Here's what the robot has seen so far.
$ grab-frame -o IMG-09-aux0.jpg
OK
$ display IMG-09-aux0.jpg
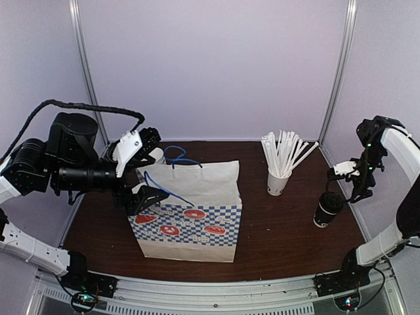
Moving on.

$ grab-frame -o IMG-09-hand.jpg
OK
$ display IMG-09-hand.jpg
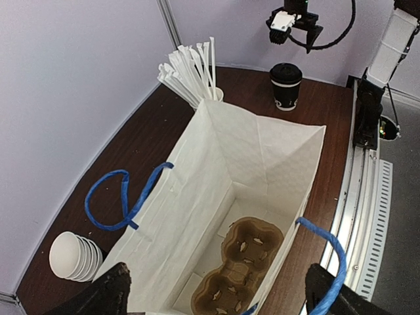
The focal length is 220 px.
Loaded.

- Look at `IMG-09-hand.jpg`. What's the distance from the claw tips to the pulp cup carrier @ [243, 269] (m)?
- approximately 0.293 metres
